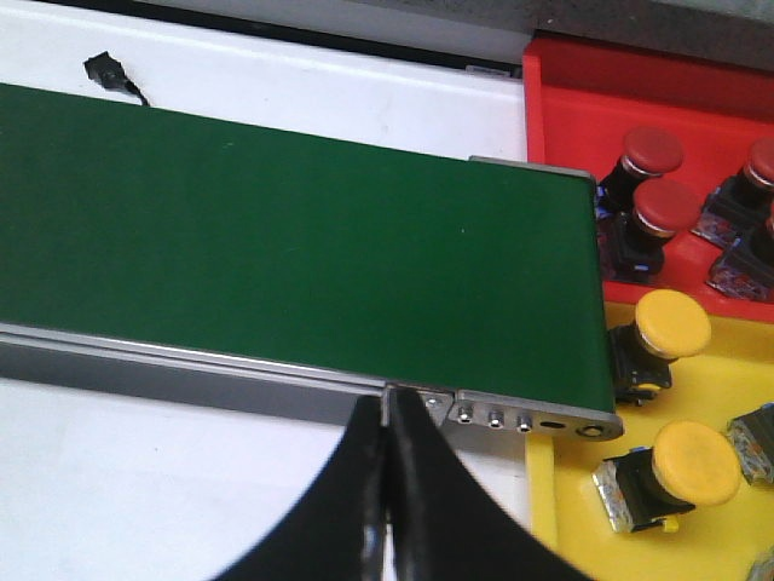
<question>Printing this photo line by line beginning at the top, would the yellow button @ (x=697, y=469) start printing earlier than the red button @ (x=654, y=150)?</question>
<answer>No</answer>
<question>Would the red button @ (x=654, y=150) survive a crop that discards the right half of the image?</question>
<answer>No</answer>
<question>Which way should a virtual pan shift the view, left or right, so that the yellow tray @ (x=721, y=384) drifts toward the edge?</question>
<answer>Left</answer>
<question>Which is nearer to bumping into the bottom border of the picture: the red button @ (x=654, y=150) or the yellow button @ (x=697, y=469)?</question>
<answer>The yellow button</answer>
